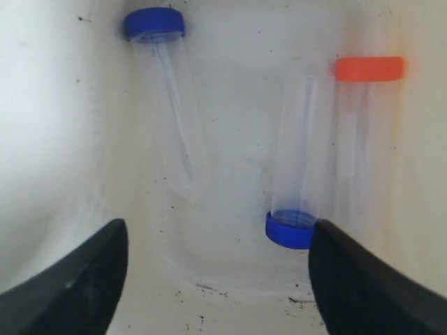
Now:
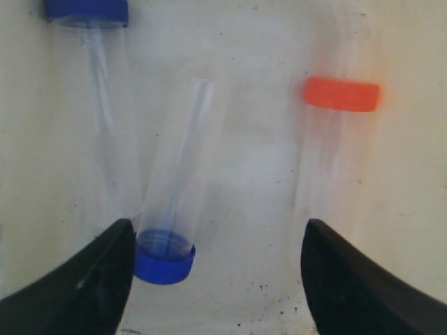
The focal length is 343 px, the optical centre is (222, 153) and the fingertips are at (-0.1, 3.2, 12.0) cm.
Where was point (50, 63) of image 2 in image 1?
[132, 72]
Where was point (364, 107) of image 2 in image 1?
[389, 77]
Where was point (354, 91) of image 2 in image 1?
[378, 65]
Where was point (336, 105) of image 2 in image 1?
[363, 79]
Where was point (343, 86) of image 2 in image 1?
[368, 61]
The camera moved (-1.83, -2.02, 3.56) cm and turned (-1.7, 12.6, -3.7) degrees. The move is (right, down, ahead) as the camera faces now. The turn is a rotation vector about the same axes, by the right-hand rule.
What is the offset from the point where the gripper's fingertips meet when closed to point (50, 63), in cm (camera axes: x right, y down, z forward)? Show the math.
Same point in image 1: (132, 72)
Lens distortion: small
Without the rotation = (132, 72) rotated by (1.7, -12.6, 3.7) degrees = (50, 45)
Shift in y = 45 - 63 = -18 px
Pixels from centre = 45 - 153 = -108 px
Depth = (focal length * move down - pixels from centre * move ahead) / shift = (343 * (-2.02) - (-108) * 3.56) / (-18) = (-692.86 - (-384.48)) / (-18) = -308.38 / (-18) = 17.1 cm
Right of the camera ≈ -8.5 cm
Down from the camera ≈ -4.4 cm
Offset = (right, down, depth) - fingertips = (-8.5, -4.4, 17.1) - (-0.1, 3.2, 12.0) = (-8.4, -7.6, 5.1) cm
Would the fingertips close on that exact spot? no
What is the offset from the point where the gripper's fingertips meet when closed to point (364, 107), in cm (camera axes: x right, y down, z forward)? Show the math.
Same point in image 1: (389, 77)
Lens distortion: small
Without the rotation = (389, 77) rotated by (1.7, -12.6, 3.7) degrees = (309, 80)
Shift in x = 309 - 364 = -55 px
Pixels from centre = 309 - 222 = 87 px
Depth = (focal length * move right - pixels from centre * move ahead) / shift = (343 * (-1.83) - 87 * 3.56) / (-55) = (-627.69 - 309.72) / (-55) = -937.41 / (-55) = 17.0 cm
Right of the camera = (x - centre x) * depth / focal length = (364 - 222) * 17.0 / 343 = 7.0 cm
Down from the camera = (y - centre y) * depth / focal length = (107 - 153) * 17.0 / 343 = -2.3 cm
Offset = (right, down, depth) - fingertips = (7.0, -2.3, 17.0) - (-0.1, 3.2, 12.0) = (7.1, -5.5, 5.0) cm
Would the fingertips close on that exact spot? no
